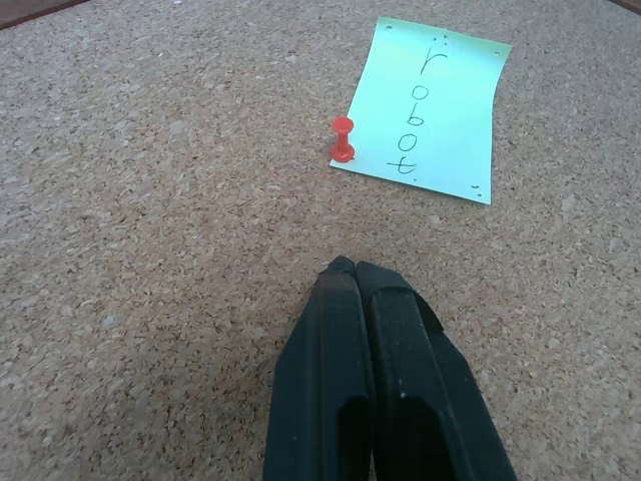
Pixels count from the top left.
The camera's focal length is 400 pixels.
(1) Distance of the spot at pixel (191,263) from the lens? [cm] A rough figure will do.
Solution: 10 cm
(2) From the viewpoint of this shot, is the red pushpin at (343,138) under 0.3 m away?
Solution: Yes
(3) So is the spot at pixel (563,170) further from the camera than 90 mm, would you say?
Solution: Yes
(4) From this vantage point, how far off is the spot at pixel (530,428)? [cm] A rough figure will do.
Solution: 9 cm
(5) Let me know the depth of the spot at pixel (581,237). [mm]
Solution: 121 mm
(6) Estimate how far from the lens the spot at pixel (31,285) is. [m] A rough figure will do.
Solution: 0.10 m
